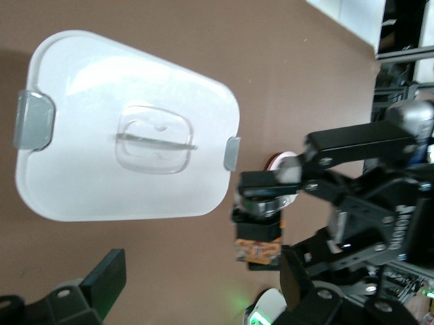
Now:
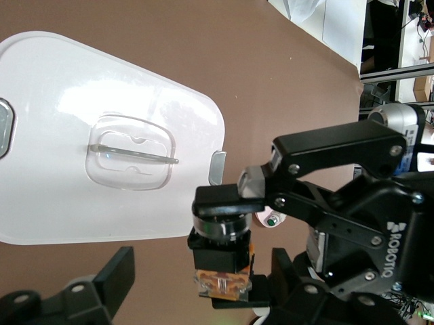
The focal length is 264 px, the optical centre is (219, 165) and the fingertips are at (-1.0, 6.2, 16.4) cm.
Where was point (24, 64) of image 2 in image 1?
[62, 62]
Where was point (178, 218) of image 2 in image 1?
[194, 199]
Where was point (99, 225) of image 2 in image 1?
[127, 205]
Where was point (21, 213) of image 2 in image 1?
[63, 194]
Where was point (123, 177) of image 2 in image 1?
[147, 162]
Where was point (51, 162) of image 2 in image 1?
[86, 150]
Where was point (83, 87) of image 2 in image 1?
[112, 81]
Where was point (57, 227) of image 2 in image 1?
[93, 206]
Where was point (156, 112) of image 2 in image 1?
[176, 101]
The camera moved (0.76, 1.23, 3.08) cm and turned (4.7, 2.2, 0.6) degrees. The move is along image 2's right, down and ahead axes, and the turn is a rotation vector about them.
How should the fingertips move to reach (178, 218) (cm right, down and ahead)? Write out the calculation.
Same point in image 1: (194, 199)
Lens distortion: small
Corrected for the turn = (194, 199) rotated by (-4.7, -2.2, -0.6) degrees = (184, 222)
Shift in x = 184 - 178 = 6 px, too small to triangulate
Depth by eye ~ 41.1 cm
Right of the camera = (x - centre x) * depth / focal length = (178 - 219) * 41.1 / 264 = -6.4 cm
Down from the camera = (y - centre y) * depth / focal length = (218 - 165) * 41.1 / 264 = 8.3 cm
From the fingertips = (right, down, depth) - fingertips = (-6.4, 8.3, 41.1) - (-1.0, 6.2, 16.4) = (-5.4, 2.1, 24.7) cm
Between the fingers? no
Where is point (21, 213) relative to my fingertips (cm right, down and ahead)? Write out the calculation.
Same point in image 1: (63, 194)
Lens distortion: small
Corrected for the turn = (63, 194) rotated by (-4.7, -2.2, -0.6) degrees = (47, 219)
Shift in x = 47 - 21 = 26 px
Pixels from centre = 47 - 219 = -172 px
Depth = (focal length * move right - pixels from centre * move ahead) / shift = (264 * 0.76 - (-172) * 3.08) / 26 = (200.64 - (-529.76)) / 26 = 730.4 / 26 = 28.1 cm
Right of the camera ~ -21.3 cm
Down from the camera ~ 5.2 cm
From the fingertips = (right, down, depth) - fingertips = (-21.3, 5.2, 28.1) - (-1.0, 6.2, 16.4) = (-20.3, -1.0, 11.7) cm
Between the fingers? no
